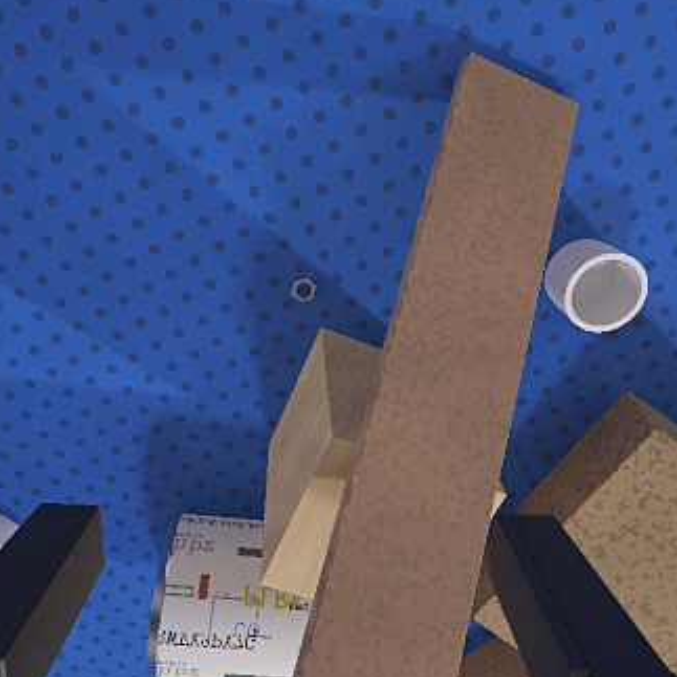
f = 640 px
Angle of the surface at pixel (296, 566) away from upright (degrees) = 90
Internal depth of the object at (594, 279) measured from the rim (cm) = 2
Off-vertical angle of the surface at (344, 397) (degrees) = 0
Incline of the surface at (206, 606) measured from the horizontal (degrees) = 40
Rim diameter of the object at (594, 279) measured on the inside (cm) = 3
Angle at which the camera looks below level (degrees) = 67
